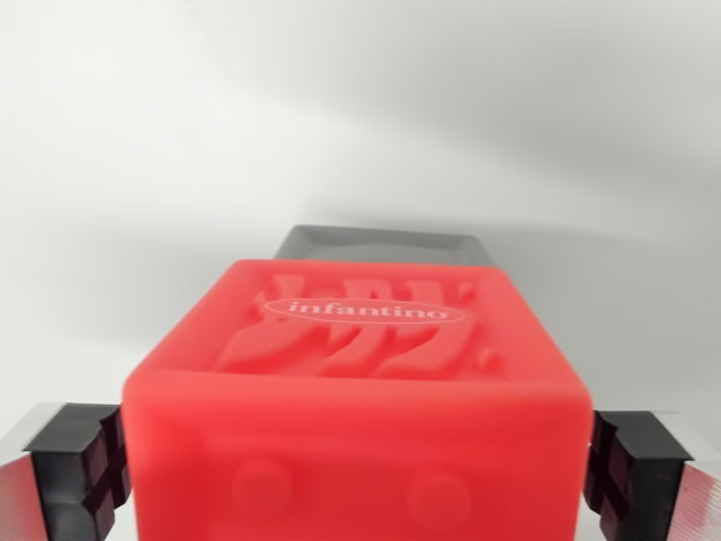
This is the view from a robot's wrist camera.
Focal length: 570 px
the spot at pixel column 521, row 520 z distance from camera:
7 cm
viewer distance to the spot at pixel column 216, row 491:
7 cm
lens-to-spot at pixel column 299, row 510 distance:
7 cm
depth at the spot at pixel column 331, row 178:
16 cm
